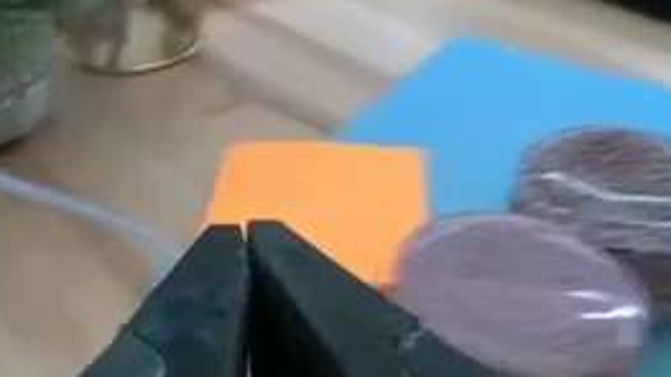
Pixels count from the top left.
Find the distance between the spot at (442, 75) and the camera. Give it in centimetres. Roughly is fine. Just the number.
39
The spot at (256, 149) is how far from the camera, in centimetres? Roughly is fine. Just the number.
33
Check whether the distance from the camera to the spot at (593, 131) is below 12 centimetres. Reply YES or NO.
NO
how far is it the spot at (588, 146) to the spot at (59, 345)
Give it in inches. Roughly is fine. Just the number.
7
